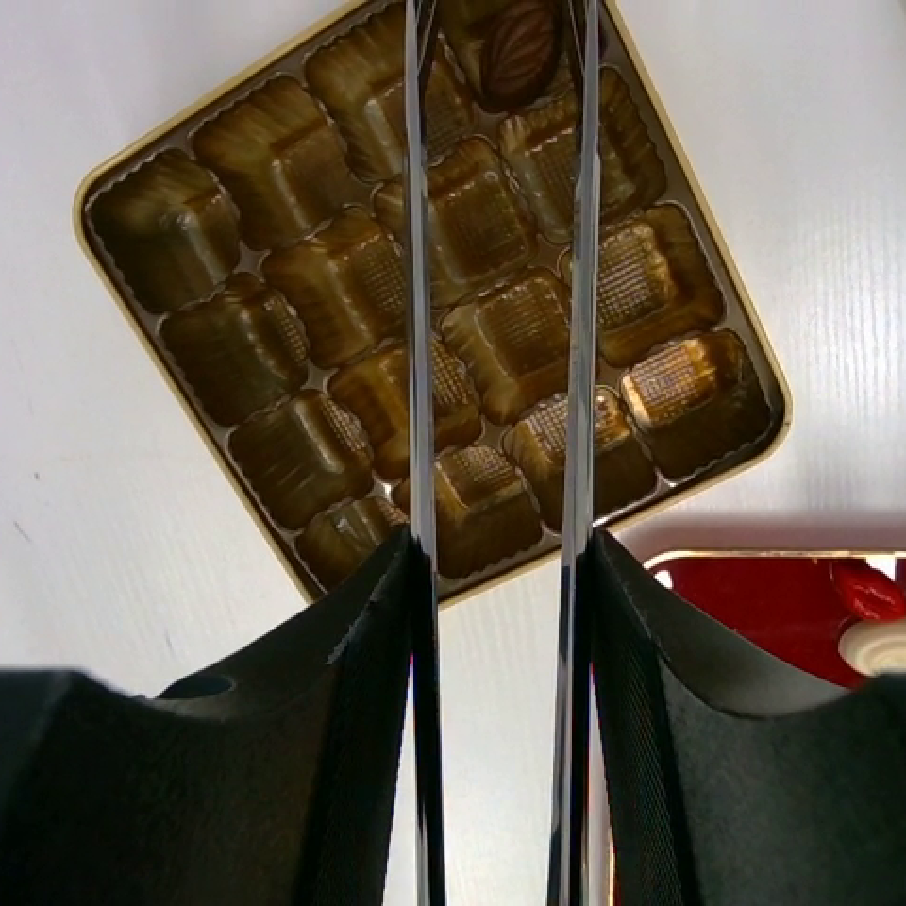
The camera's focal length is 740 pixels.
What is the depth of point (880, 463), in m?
0.294
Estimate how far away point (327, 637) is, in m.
0.090
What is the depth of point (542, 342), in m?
0.274
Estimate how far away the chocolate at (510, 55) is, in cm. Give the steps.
Real size ~ 2.6 cm
Opposite edges: (482, 55), (559, 55)
Size in the image = 559 - 482 = 77 px
Distance = focal length * real size / size in the image = 740 * 2.6 / 77 = 25.0 cm
